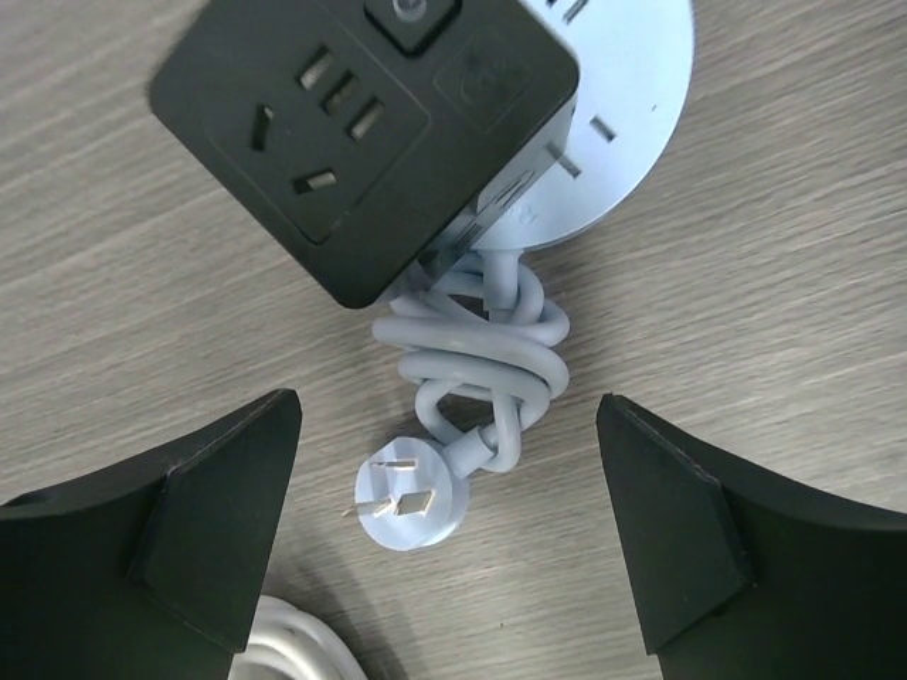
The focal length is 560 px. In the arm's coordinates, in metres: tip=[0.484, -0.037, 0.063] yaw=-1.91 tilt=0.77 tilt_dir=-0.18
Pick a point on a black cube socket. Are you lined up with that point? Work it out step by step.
Black cube socket: pixel (367, 129)
Where the gripper would land if lowered straight down: (454, 393)
Gap right in the picture ≈ -0.005 m
Gap up in the picture ≈ 0.060 m
Picture right, in the arm's axes = (cos(yaw), sin(yaw)) = (cos(-1.91), sin(-1.91)) = (-0.333, -0.943)
Picture up, in the arm's axes = (-sin(yaw), cos(yaw)) = (0.943, -0.333)
Move = gap right * picture right + gap up * picture up = -0.005 * (-0.333, -0.943) + 0.060 * (0.943, -0.333) = (0.058, -0.015) m
Target = tip + move = (0.484, -0.037) + (0.058, -0.015) = (0.542, -0.052) m
Distance to move = sqrt(0.058^2 + (-0.015)^2) = 0.060 m
Lined up (within 0.02 m)? 0.060 >= 0.02, so no
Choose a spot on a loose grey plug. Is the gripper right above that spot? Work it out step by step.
Loose grey plug: pixel (408, 500)
Where the gripper would land if lowered straight down: (454, 393)
Gap right in the picture ≈ -0.015 m
Gap up in the picture ≈ -0.035 m
Picture right, in the arm's axes = (cos(yaw), sin(yaw)) = (cos(-1.91), sin(-1.91)) = (-0.333, -0.943)
Picture up, in the arm's axes = (-sin(yaw), cos(yaw)) = (0.943, -0.333)
Move = gap right * picture right + gap up * picture up = -0.015 * (-0.333, -0.943) + (-0.035) * (0.943, -0.333) = (-0.028, 0.026) m
Target = tip + move = (0.484, -0.037) + (-0.028, 0.026) = (0.456, -0.011) m
Distance to move = sqrt((-0.028)^2 + 0.026^2) = 0.038 m
Lined up (within 0.02 m)? 0.038 >= 0.02, so no
